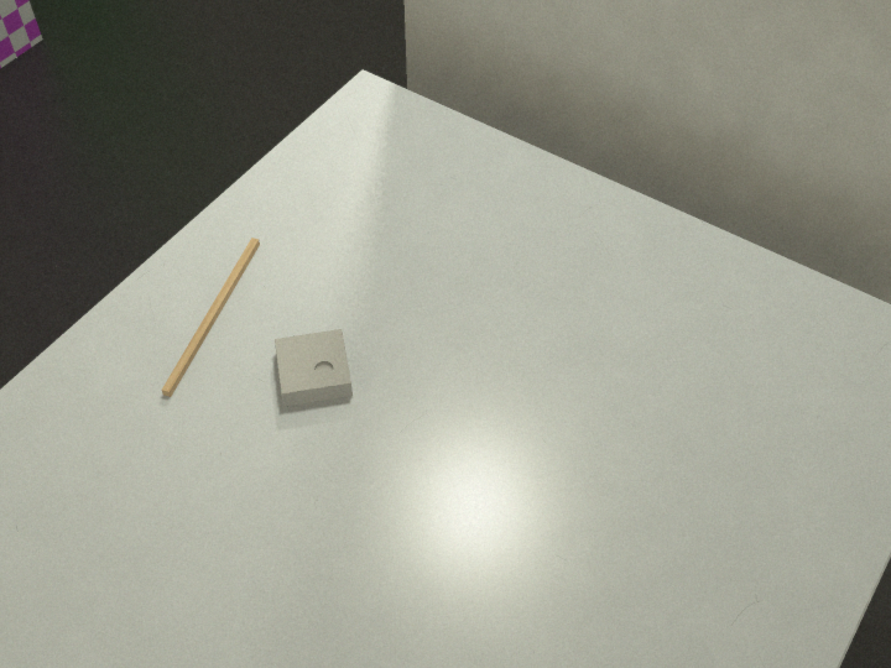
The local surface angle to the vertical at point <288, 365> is 90 deg.
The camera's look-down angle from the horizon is 52 deg.
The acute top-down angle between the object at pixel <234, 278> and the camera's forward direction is 18 deg.
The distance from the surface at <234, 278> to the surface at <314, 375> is 6 in.
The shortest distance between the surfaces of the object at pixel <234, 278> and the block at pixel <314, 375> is 3 in.
